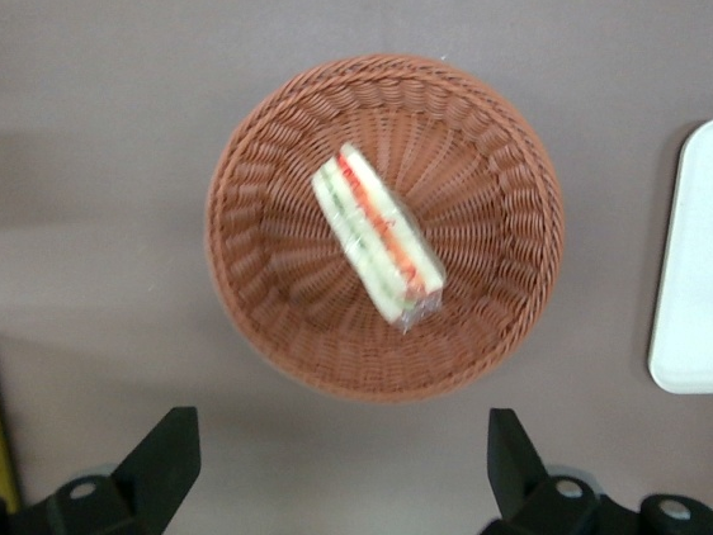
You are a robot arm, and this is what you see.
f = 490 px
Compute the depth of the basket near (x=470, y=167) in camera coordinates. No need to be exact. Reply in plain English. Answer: The depth is 42 centimetres.
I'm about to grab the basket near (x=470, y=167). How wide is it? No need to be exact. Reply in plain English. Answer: Somewhere near 29 centimetres.
